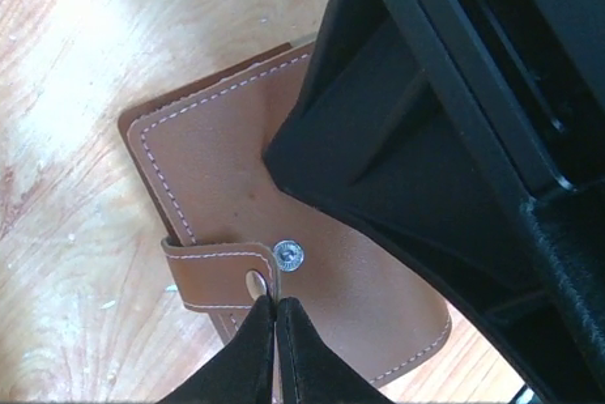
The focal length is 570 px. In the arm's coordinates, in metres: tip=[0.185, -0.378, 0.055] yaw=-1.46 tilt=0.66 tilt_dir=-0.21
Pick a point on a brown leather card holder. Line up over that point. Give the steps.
Brown leather card holder: pixel (197, 134)
Spot straight below the gripper: (251, 253)
Offset right in the picture ≈ -0.019 m
Offset up in the picture ≈ 0.042 m
Picture right, in the arm's axes = (cos(yaw), sin(yaw)) = (cos(-1.46), sin(-1.46)) = (0.111, -0.994)
Picture up, in the arm's axes = (-sin(yaw), cos(yaw)) = (0.994, 0.111)
Move = offset right × picture right + offset up × picture up = -0.019 × (0.111, -0.994) + 0.042 × (0.994, 0.111) = (0.040, 0.024) m
Goal = tip + move = (0.185, -0.378) + (0.040, 0.024) = (0.225, -0.354) m
Distance to move = √(0.040² + 0.024²) = 0.047 m
Lined up already (within 0.02 m)? 0.047 ≥ 0.02, so no
